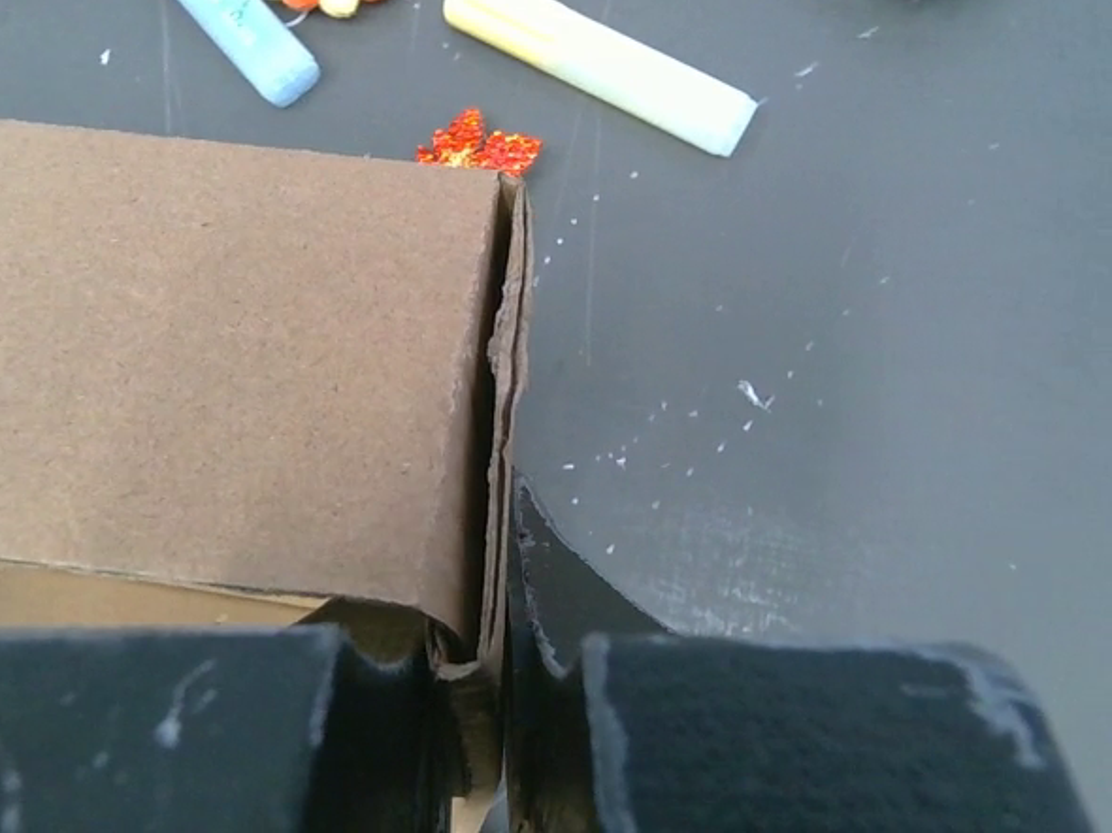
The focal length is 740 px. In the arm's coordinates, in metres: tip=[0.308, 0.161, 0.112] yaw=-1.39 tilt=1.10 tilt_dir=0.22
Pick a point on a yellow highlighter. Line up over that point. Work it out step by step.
Yellow highlighter: pixel (490, 4)
Where the gripper would land: (490, 487)
Error right in the image ≈ -0.007 m
Error up in the image ≈ 0.176 m
Image right, in the arm's axes = (cos(yaw), sin(yaw)) = (cos(-1.39), sin(-1.39)) = (0.180, -0.984)
Image up, in the arm's axes = (-sin(yaw), cos(yaw)) = (0.984, 0.180)
Move = error right × image right + error up × image up = -0.007 × (0.180, -0.984) + 0.176 × (0.984, 0.180) = (0.172, 0.039) m
New position = tip + move = (0.308, 0.161) + (0.172, 0.039) = (0.480, 0.200) m
Length of the move = √(0.172² + 0.039²) = 0.176 m
Lined up before the move (within 0.02 m)? 0.176 ≥ 0.02, so no
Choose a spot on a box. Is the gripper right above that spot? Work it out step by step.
Box: pixel (217, 375)
Where the gripper would land: (490, 487)
Error right in the image ≈ -0.029 m
Error up in the image ≈ 0.008 m
Image right, in the arm's axes = (cos(yaw), sin(yaw)) = (cos(-1.39), sin(-1.39)) = (0.180, -0.984)
Image up, in the arm's axes = (-sin(yaw), cos(yaw)) = (0.984, 0.180)
Move = error right × image right + error up × image up = -0.029 × (0.180, -0.984) + 0.008 × (0.984, 0.180) = (0.003, 0.030) m
New position = tip + move = (0.308, 0.161) + (0.003, 0.030) = (0.311, 0.191) m
Length of the move = √(0.003² + 0.030²) = 0.030 m
Lined up (within 0.02 m)? 0.030 ≥ 0.02, so no
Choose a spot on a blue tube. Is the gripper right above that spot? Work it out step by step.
Blue tube: pixel (279, 68)
Where the gripper would land: (490, 487)
Error right in the image ≈ -0.084 m
Error up in the image ≈ 0.157 m
Image right, in the arm's axes = (cos(yaw), sin(yaw)) = (cos(-1.39), sin(-1.39)) = (0.180, -0.984)
Image up, in the arm's axes = (-sin(yaw), cos(yaw)) = (0.984, 0.180)
Move = error right × image right + error up × image up = -0.084 × (0.180, -0.984) + 0.157 × (0.984, 0.180) = (0.139, 0.111) m
New position = tip + move = (0.308, 0.161) + (0.139, 0.111) = (0.447, 0.272) m
Length of the move = √(0.139² + 0.111²) = 0.178 m
Lined up (within 0.02 m)? 0.178 ≥ 0.02, so no
